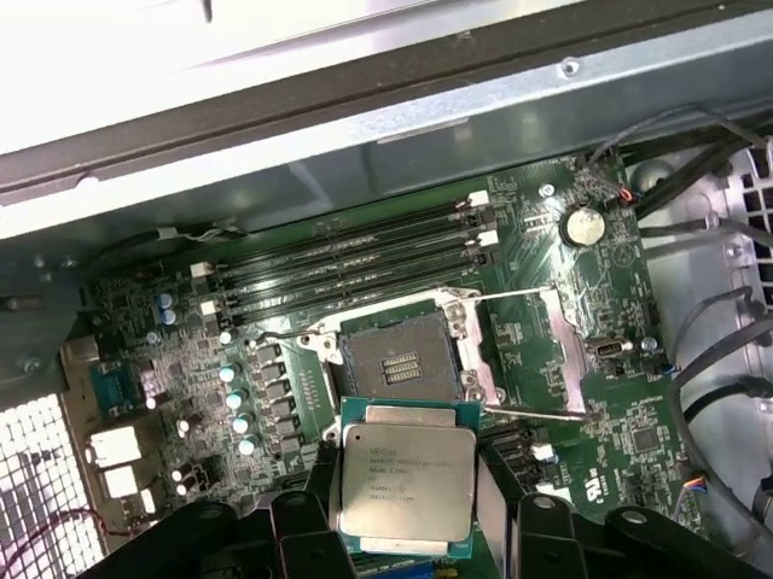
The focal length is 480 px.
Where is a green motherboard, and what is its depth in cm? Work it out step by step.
Location: (535, 244)
Endpoints: (162, 445), (659, 324)
Size in the image = sqrt((659 - 162)^2 + (445 - 324)^2) = 512 px
Physical size ≈ 28.3 cm
Distance from the camera = focal length * physical size / size in the image = 480 * 28.3 / 512 = 26.5 cm
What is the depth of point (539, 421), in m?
0.263
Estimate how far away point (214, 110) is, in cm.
10.9
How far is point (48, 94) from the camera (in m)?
0.277
